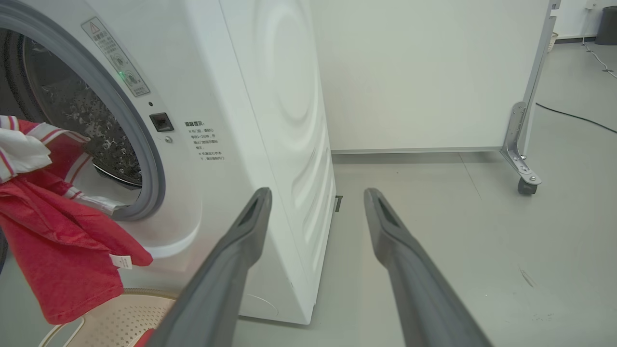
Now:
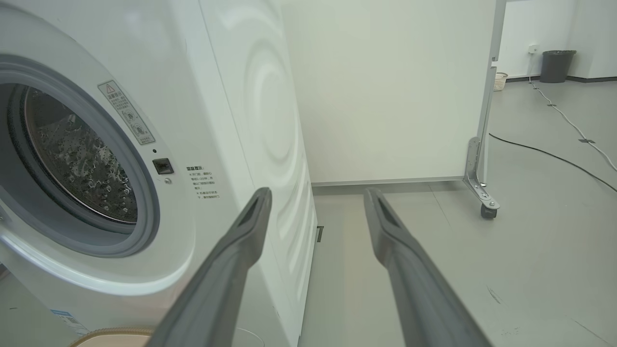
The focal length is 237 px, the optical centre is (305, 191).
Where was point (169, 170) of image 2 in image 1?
[168, 127]
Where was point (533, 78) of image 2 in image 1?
[587, 39]
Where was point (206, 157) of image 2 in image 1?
[208, 114]
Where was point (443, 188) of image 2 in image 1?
[476, 160]
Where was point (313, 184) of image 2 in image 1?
[333, 151]
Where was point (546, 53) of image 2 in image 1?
[607, 9]
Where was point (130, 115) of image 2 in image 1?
[119, 61]
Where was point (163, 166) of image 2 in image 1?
[161, 122]
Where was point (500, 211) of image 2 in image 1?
[541, 187]
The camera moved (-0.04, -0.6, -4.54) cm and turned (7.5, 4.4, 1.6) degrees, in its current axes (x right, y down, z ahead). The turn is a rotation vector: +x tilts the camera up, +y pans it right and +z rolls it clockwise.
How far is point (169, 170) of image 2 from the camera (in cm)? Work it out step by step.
Match in image 1: (168, 127)
Lens distortion: small
With the camera's turn undone = (168, 127) rotated by (-7.5, -4.4, -1.6) degrees = (145, 161)
Shift in x = 145 - 169 = -24 px
Pixels from centre = 145 - 305 = -160 px
Depth = (focal length * move right - pixels from centre * move ahead) / shift = (237 * (-0.04) - (-160) * (-4.54)) / (-24) = (-9.48 - 726.4) / (-24) = -735.88 / (-24) = 30.7 cm
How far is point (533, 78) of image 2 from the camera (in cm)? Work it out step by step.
Match in image 1: (587, 39)
Lens distortion: too large to triangulate
Estimated depth: about 249.8 cm
